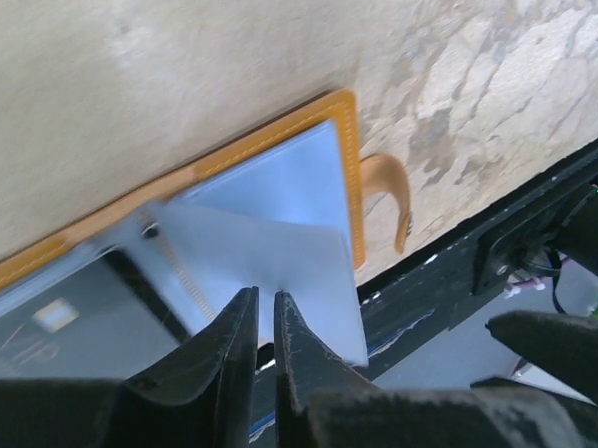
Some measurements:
How far do the fingertips need to slide left or right to match up with the card holder at column 201, row 183?
=> 0.019 m left
Would a 0.039 m advance of the TCP along its approach vector fall short of the card holder at column 201, row 183?
A. No B. Yes
=> A
Compute the lateral displacement of the grey credit card from the center of the fingertips.
A. 0.057 m right B. 0.057 m left
=> B
